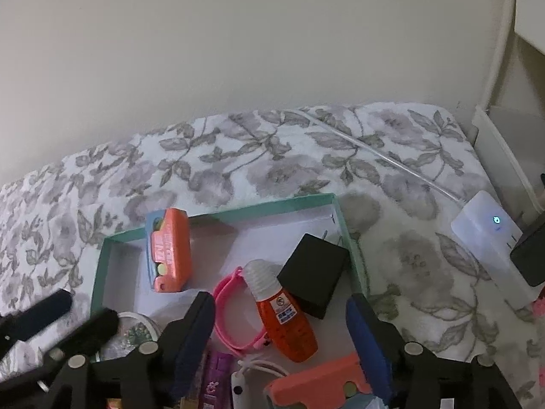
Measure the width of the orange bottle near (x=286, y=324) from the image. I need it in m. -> Approx. 0.024 m.
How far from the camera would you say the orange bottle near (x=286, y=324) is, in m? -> Approx. 0.157 m.
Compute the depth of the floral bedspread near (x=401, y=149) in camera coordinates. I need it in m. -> Approx. 0.271 m.
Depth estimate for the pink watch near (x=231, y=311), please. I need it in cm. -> Approx. 19.9 cm.
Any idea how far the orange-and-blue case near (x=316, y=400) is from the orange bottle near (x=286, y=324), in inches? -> Approx. 2.1 in.
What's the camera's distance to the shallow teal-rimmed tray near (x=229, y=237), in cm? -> Approx. 23.5 cm.
